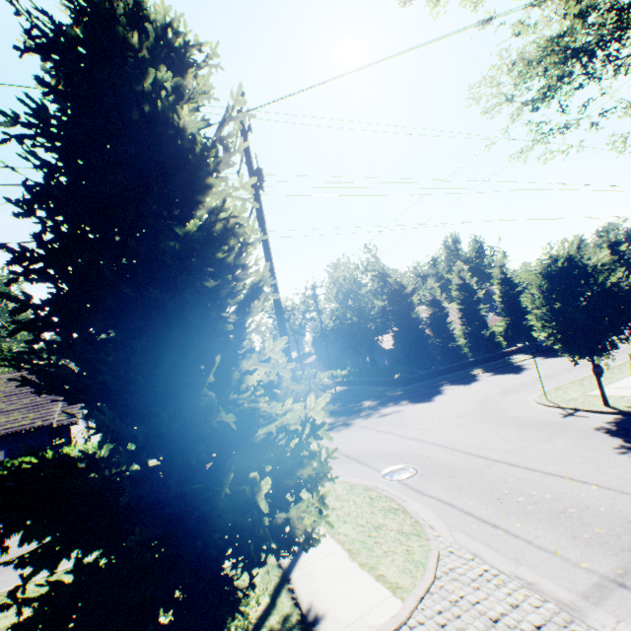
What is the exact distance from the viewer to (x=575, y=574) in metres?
4.78

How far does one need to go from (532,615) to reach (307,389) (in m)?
4.35

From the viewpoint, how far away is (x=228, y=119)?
6.32 m

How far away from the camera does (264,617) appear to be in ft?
16.9

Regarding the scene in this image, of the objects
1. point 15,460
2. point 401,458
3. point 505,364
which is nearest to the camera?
point 401,458

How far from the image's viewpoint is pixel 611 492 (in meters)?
6.60

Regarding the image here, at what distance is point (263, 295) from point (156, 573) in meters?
4.40

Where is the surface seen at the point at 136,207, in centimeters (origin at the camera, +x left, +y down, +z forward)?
(270, -163, 476)

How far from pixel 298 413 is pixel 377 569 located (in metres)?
3.51

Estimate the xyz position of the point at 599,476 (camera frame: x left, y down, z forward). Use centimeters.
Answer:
(-656, 372, 727)

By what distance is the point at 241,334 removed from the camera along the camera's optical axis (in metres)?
6.16

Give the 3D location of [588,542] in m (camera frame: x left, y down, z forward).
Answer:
(-4.63, 3.86, 5.36)

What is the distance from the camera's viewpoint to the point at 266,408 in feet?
16.2

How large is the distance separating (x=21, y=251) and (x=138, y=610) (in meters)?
5.29

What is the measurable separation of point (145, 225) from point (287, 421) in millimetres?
3816

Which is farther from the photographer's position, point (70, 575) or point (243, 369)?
point (70, 575)

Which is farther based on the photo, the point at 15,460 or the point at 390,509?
the point at 15,460

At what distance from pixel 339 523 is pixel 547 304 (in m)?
11.0

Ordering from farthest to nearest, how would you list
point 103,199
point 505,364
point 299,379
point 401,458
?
point 299,379, point 505,364, point 401,458, point 103,199

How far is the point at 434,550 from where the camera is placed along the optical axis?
5852 mm

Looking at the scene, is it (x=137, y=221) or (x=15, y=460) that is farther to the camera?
(x=15, y=460)

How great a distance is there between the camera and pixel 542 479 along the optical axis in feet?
25.2

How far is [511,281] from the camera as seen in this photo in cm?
3594
